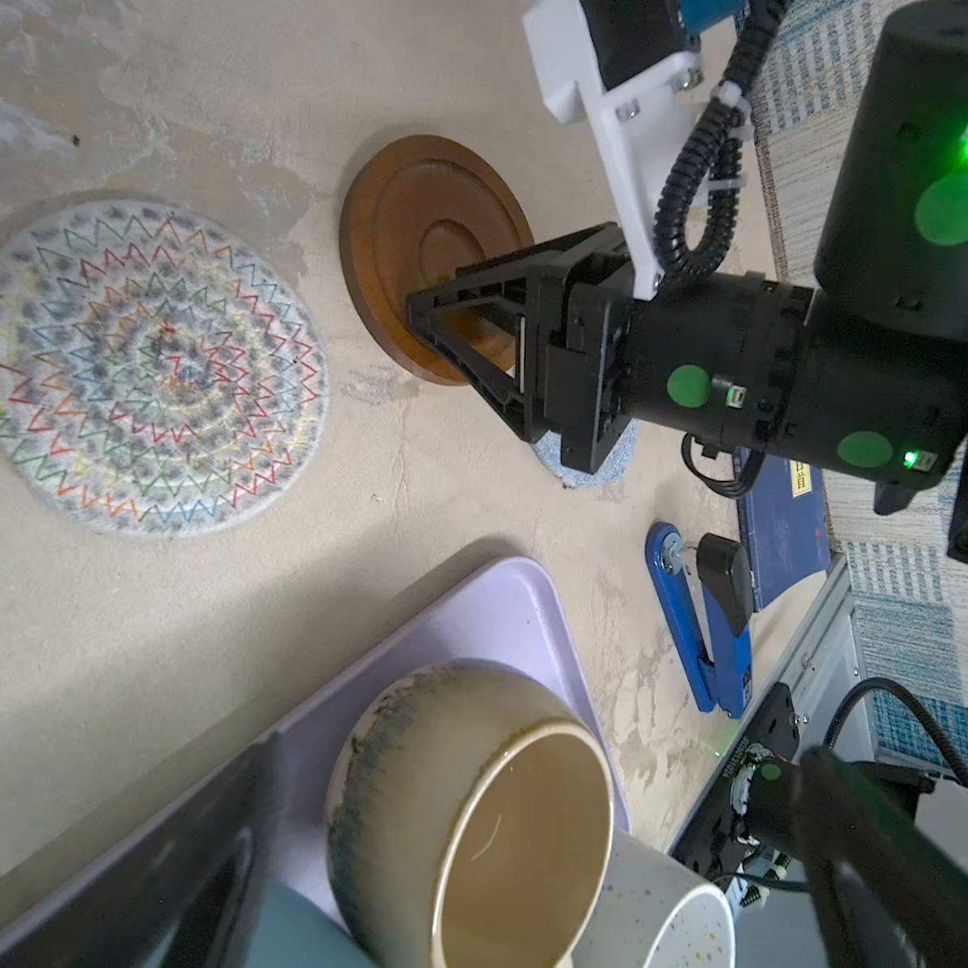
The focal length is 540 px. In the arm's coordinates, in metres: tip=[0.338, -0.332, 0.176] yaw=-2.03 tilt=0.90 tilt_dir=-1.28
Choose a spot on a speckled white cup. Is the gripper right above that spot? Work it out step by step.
Speckled white cup: pixel (663, 922)
Spot straight below the gripper: (270, 642)
Gap right in the picture ≈ 0.127 m
Gap up in the picture ≈ -0.109 m
Picture right, in the arm's axes = (cos(yaw), sin(yaw)) = (cos(-2.03), sin(-2.03)) = (-0.443, -0.896)
Picture up, in the arm's axes = (-sin(yaw), cos(yaw)) = (0.896, -0.443)
Move = gap right × picture right + gap up × picture up = 0.127 × (-0.443, -0.896) + (-0.109) × (0.896, -0.443) = (-0.154, -0.066) m
Goal = tip + move = (0.338, -0.332) + (-0.154, -0.066) = (0.184, -0.398) m
Length of the move = √((-0.154)² + (-0.066)²) = 0.168 m
Lined up (within 0.02 m)? 0.168 ≥ 0.02, so no
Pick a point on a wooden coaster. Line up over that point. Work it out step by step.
Wooden coaster: pixel (432, 213)
Spot straight below the gripper: (270, 642)
Gap right in the picture ≈ 0.056 m
Gap up in the picture ≈ 0.174 m
Picture right, in the arm's axes = (cos(yaw), sin(yaw)) = (cos(-2.03), sin(-2.03)) = (-0.443, -0.896)
Picture up, in the arm's axes = (-sin(yaw), cos(yaw)) = (0.896, -0.443)
Move = gap right × picture right + gap up × picture up = 0.056 × (-0.443, -0.896) + 0.174 × (0.896, -0.443) = (0.131, -0.127) m
Goal = tip + move = (0.338, -0.332) + (0.131, -0.127) = (0.469, -0.459) m
Length of the move = √(0.131² + (-0.127)²) = 0.182 m
Lined up to begin with (within 0.02 m)? 0.182 ≥ 0.02, so no
